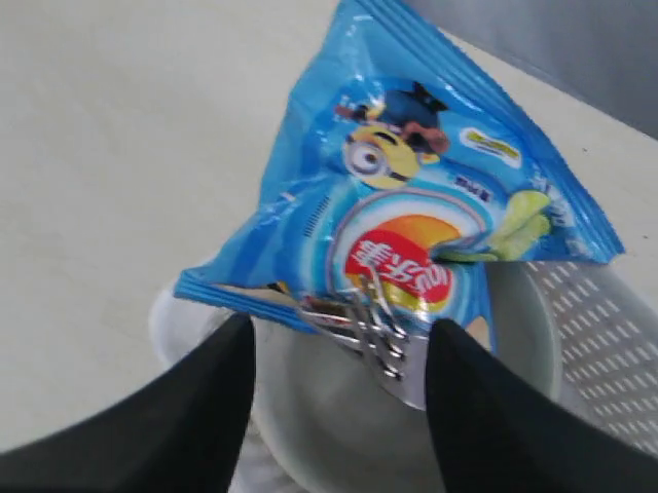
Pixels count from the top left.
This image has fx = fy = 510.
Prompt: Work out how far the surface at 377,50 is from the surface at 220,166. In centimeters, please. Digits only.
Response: 18.2

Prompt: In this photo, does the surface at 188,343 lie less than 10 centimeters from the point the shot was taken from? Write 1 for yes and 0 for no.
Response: 0

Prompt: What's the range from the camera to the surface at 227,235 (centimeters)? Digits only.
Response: 29.4

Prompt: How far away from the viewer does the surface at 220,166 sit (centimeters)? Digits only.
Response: 31.3

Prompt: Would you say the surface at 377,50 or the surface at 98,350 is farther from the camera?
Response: surface at 98,350

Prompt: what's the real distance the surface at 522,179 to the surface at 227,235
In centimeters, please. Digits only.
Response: 18.2

